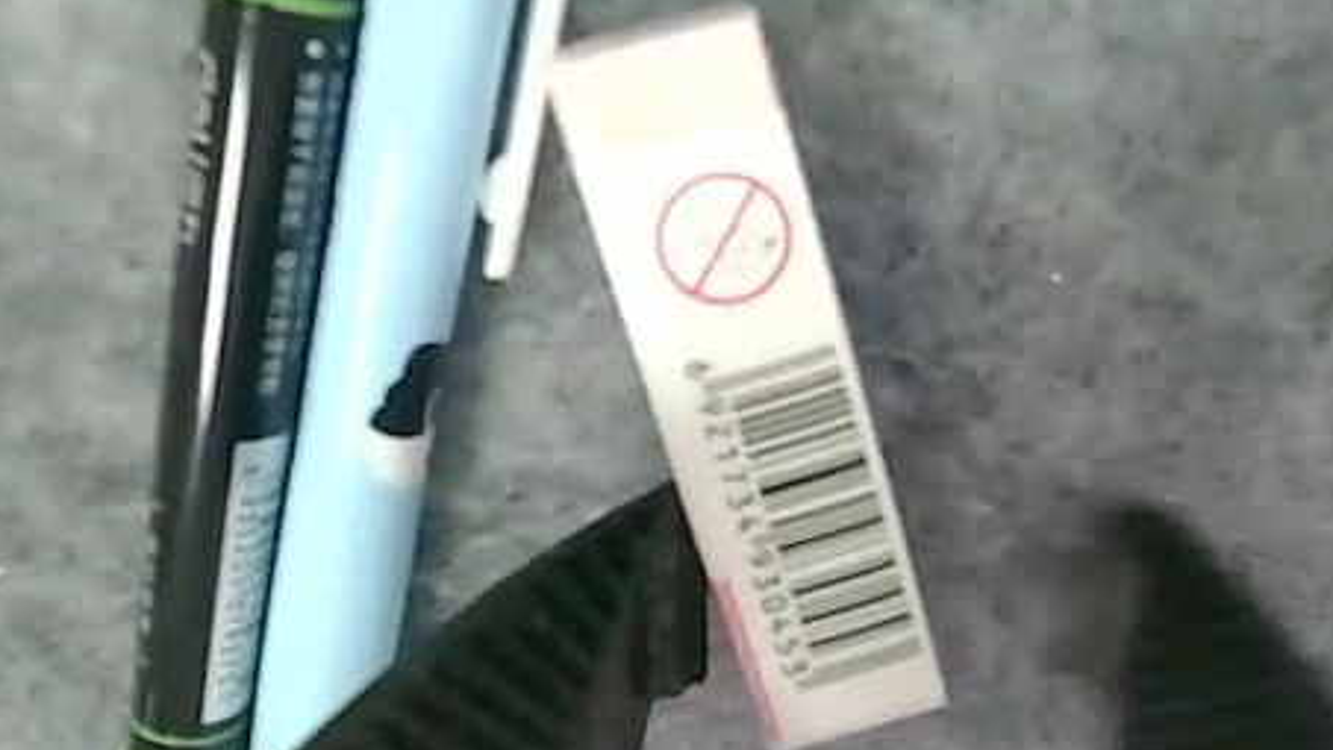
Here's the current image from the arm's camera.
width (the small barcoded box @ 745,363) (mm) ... 17
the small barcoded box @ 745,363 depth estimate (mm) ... 108
